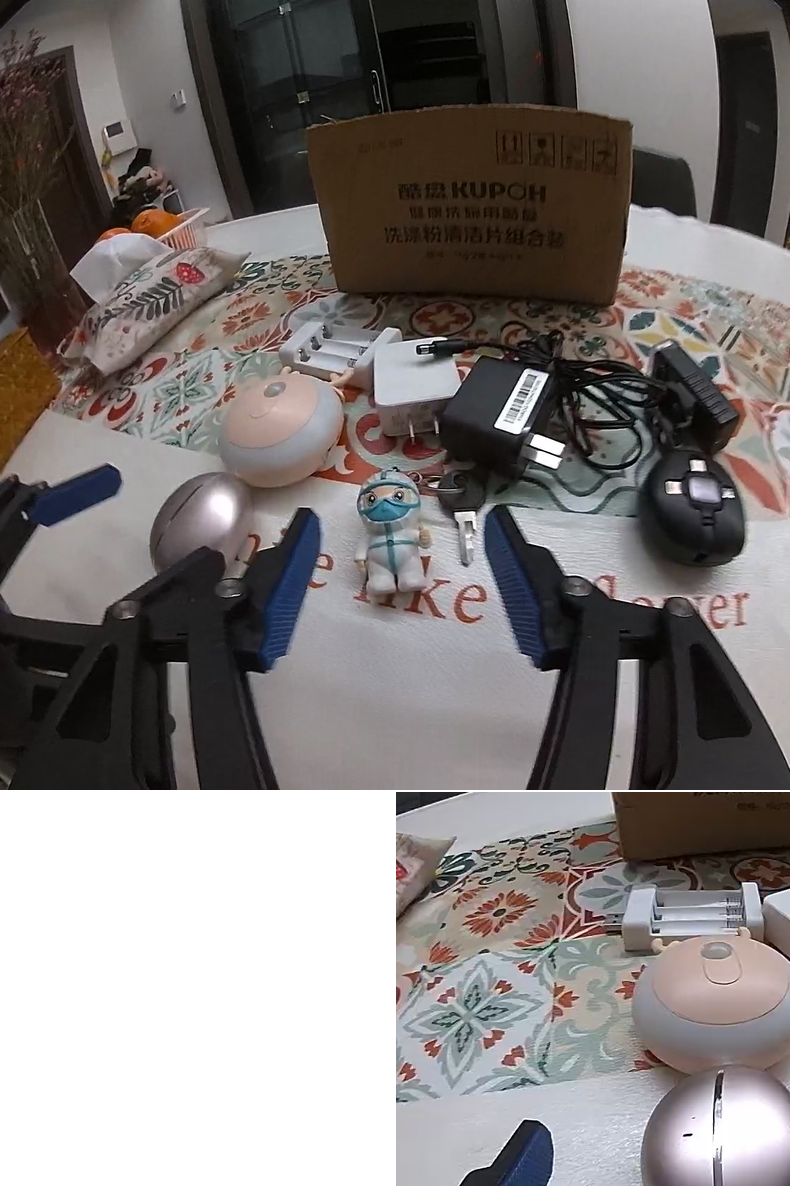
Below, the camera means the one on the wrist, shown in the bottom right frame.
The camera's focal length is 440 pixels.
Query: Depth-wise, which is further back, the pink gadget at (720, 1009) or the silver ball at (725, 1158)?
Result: The pink gadget sits farther back.
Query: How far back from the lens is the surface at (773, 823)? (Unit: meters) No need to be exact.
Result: Maybe 0.27 meters.
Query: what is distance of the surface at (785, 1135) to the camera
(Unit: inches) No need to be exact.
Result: I'd say 4 inches.
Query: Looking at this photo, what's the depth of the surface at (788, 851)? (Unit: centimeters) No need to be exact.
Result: Somewhere near 29 centimeters.
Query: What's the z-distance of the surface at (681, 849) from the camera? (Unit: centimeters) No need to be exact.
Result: About 29 centimeters.
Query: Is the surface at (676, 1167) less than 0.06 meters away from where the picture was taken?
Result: Nope
